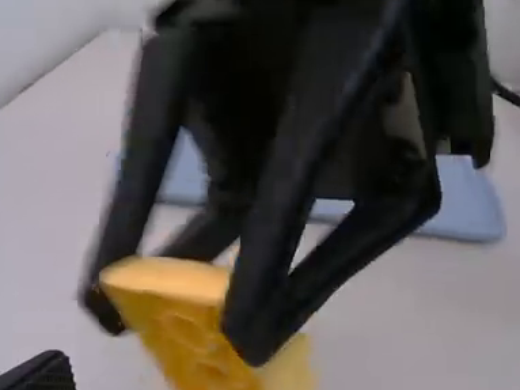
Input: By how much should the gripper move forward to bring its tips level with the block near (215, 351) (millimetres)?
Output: Approx. 11 mm.
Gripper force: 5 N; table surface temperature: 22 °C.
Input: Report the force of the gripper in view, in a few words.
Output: 5 N
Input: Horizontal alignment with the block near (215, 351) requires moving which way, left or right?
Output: Left.
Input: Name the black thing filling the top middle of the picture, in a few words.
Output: a robotic gripper
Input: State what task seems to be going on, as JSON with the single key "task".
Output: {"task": "grasping a yellow object with a robotic gripper"}
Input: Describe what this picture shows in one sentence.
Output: A black robotic gripper holds a yellow object with round markings above a pale surface, with a flat blue item lying behind it.
